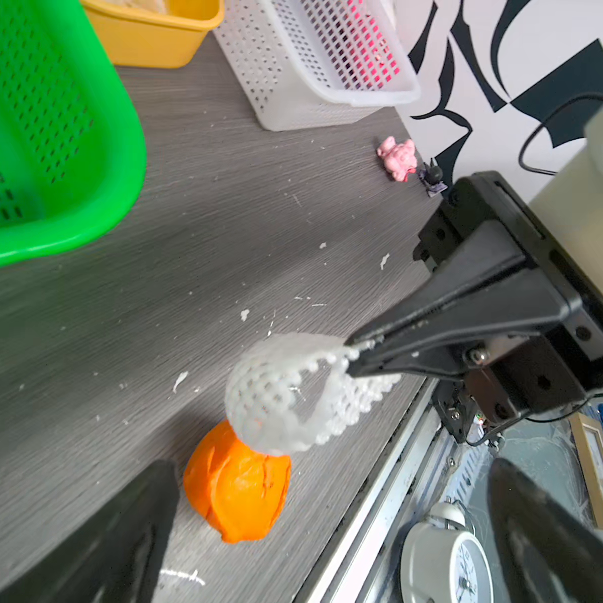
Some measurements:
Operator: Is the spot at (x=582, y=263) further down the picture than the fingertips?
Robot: Nope.
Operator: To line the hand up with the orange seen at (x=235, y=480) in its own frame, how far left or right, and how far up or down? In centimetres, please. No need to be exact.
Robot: It's 5 centimetres left and 9 centimetres down in the gripper's frame.
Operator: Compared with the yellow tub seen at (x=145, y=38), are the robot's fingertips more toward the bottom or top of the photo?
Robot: The robot's fingertips are nearer the bottom of the photo than the yellow tub seen at (x=145, y=38).
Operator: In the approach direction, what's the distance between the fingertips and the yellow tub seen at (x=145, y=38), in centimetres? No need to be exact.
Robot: It's 27 centimetres.
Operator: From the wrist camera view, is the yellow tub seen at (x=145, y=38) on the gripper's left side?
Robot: Yep.
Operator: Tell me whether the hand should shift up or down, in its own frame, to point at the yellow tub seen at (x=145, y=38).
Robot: Go up.
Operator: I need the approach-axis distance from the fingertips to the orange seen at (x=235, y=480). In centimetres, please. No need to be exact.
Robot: 6 centimetres ahead.
